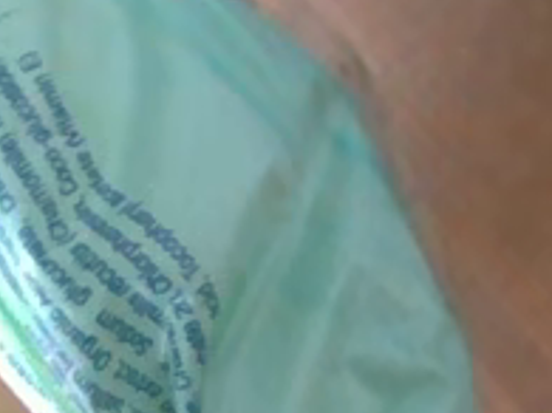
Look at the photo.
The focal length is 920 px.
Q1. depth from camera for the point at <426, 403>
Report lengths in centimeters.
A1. Approx. 8 cm

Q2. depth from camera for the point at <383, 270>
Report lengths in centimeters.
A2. Approx. 9 cm

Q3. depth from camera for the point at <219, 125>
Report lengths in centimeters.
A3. Approx. 9 cm

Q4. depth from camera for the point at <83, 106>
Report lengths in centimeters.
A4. Approx. 9 cm

